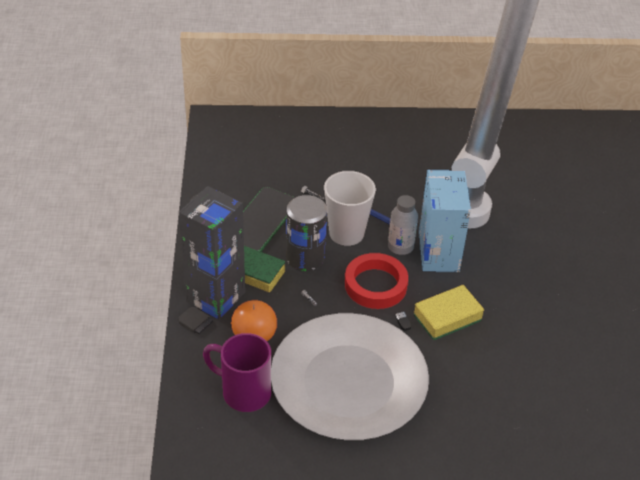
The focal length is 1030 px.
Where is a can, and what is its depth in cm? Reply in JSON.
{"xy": [306, 233], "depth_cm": 168.4}
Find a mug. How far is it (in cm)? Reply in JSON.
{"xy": [243, 384], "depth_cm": 149.5}
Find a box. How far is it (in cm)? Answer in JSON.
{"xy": [213, 251], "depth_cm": 156.0}
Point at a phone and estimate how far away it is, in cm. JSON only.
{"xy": [264, 217], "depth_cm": 183.1}
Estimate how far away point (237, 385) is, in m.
1.50
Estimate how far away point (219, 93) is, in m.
2.05
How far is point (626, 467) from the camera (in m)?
1.50
